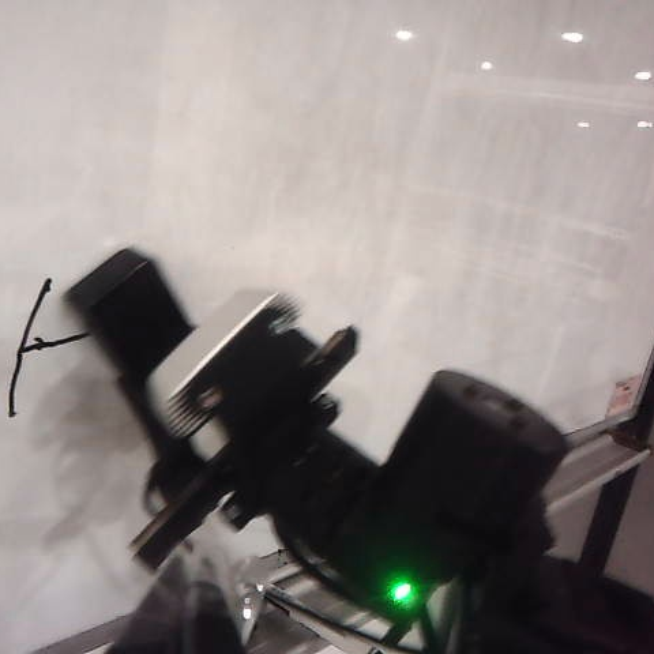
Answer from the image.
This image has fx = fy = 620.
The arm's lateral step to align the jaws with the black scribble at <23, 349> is 11.5 centimetres to the left.
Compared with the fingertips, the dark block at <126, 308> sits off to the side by 6.0 centimetres to the left.
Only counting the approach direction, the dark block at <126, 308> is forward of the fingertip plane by 24.1 centimetres.
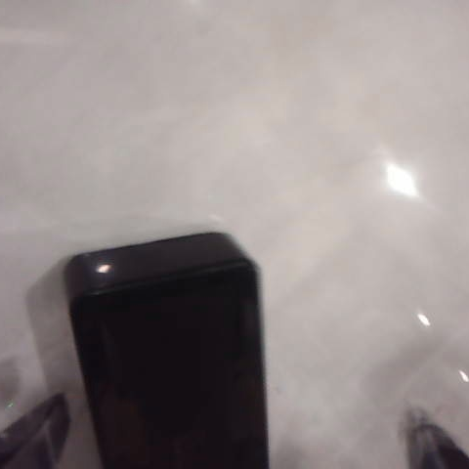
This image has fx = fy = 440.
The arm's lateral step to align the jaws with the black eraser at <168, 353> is 2.2 centimetres to the left.
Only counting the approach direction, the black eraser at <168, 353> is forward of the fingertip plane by 2.8 centimetres.
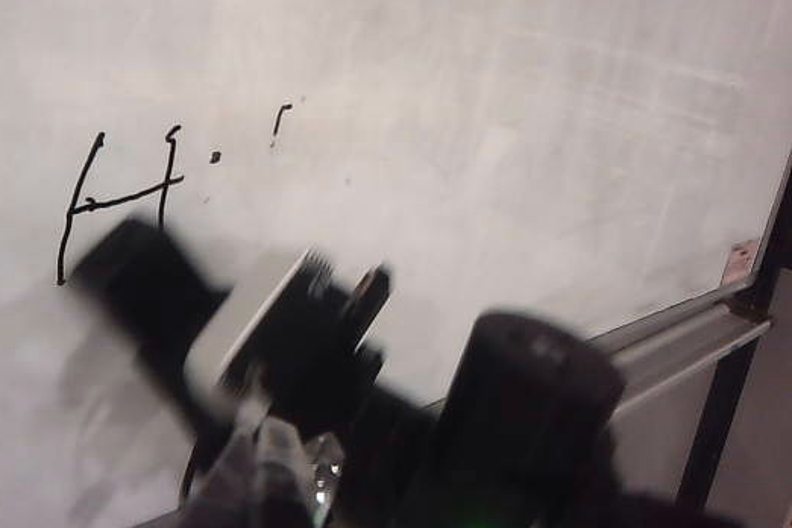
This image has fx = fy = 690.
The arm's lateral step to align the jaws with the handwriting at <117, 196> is 9.7 centimetres to the left.
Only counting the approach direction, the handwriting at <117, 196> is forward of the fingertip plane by 24.2 centimetres.
